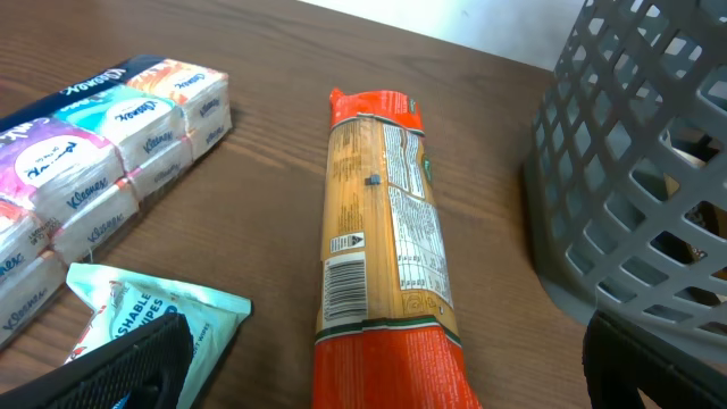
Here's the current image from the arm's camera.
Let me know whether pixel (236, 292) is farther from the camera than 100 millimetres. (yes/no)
yes
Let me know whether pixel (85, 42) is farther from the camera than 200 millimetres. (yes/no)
yes
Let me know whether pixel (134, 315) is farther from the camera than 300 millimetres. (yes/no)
no
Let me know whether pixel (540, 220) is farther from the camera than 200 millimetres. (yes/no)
yes
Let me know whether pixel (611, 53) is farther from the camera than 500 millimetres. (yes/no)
no
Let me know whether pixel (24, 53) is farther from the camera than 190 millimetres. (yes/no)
yes
